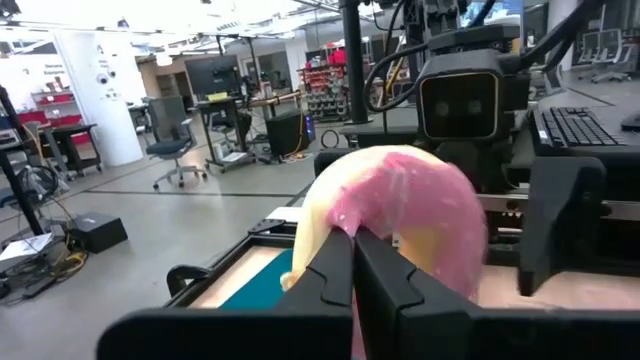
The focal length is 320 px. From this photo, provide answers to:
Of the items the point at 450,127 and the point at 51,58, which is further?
the point at 51,58

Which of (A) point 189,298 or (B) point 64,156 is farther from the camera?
(B) point 64,156

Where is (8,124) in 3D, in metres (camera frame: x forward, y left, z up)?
(2.366, 2.317, 0.432)

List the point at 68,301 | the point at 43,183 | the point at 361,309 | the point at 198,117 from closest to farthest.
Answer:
the point at 361,309 < the point at 68,301 < the point at 43,183 < the point at 198,117

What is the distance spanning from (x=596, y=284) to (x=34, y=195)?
353.0 cm

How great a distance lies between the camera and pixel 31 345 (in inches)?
69.54

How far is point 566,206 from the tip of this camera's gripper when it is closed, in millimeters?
113

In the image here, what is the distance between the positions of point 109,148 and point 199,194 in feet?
9.137

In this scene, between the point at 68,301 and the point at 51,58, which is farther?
the point at 51,58

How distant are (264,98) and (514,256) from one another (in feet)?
15.223

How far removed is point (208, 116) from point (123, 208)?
166.9 cm

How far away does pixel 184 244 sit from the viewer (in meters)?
2.635

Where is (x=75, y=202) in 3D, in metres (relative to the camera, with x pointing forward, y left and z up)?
(4.121, 3.179, -0.249)

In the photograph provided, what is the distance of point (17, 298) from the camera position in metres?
2.208

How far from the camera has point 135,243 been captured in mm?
2766

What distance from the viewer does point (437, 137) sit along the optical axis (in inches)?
8.06

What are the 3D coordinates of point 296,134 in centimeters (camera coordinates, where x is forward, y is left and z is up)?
(465.5, 37.8, 69.7)

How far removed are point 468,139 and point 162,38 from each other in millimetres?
6324

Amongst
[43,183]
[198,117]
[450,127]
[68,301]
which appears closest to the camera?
[450,127]

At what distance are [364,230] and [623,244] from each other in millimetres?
160

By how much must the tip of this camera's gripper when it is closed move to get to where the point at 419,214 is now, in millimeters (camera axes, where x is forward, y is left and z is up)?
(2, -23, 8)

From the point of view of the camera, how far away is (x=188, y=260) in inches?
93.93

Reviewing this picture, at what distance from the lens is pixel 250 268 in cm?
57.6

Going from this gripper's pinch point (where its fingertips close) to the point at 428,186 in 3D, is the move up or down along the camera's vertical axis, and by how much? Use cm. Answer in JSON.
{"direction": "up", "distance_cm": 1.8}

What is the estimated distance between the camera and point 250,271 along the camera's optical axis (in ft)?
1.855

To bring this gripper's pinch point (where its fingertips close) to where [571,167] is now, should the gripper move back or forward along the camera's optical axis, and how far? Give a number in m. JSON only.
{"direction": "forward", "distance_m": 0.041}

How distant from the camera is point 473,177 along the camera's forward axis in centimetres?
19.7
